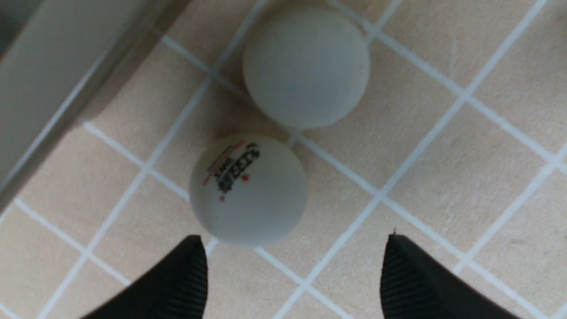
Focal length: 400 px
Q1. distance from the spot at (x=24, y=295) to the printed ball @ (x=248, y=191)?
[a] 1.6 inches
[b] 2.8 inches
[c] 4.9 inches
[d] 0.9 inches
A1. [c]

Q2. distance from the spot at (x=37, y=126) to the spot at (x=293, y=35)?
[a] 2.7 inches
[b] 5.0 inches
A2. [a]

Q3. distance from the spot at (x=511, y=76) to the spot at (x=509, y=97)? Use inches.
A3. 0.3 inches

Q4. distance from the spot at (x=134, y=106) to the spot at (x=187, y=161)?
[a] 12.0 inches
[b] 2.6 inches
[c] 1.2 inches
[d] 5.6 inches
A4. [c]

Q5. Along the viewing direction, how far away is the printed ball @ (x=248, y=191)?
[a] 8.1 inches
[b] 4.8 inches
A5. [b]

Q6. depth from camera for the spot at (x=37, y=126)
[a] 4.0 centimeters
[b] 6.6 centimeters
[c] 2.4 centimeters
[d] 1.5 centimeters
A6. [b]

